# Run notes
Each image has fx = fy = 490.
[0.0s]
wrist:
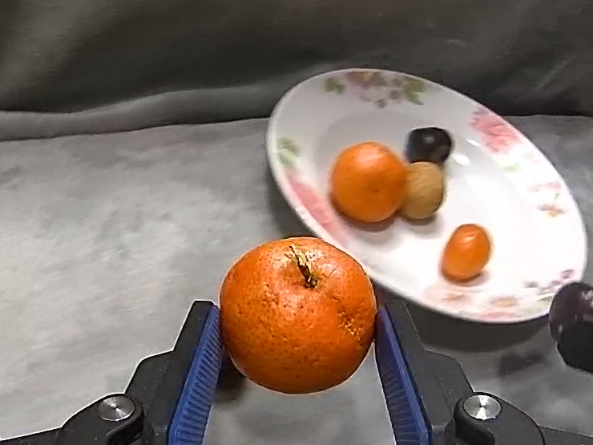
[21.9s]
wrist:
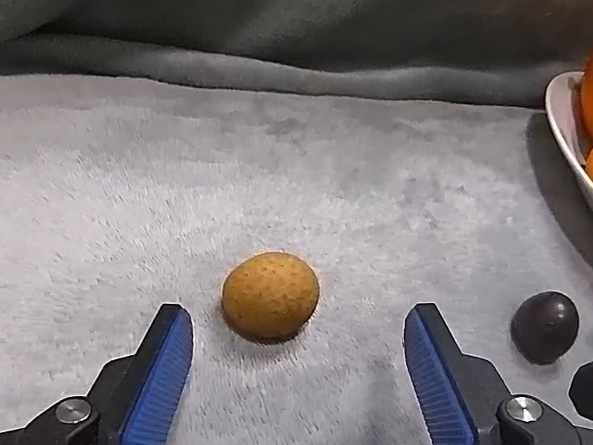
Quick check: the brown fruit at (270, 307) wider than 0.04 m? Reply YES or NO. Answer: NO
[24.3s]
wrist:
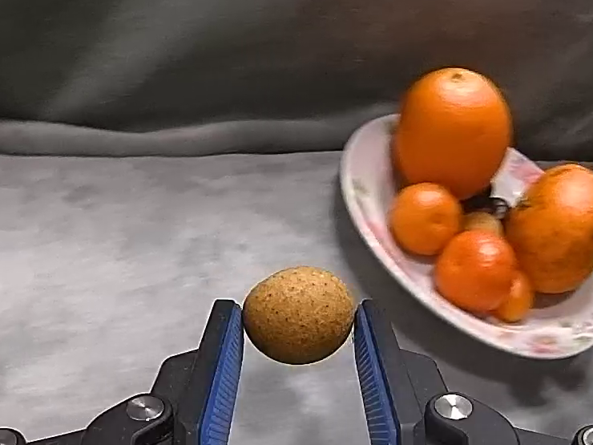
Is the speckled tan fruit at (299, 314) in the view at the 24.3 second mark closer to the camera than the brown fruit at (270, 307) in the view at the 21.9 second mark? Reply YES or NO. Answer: YES
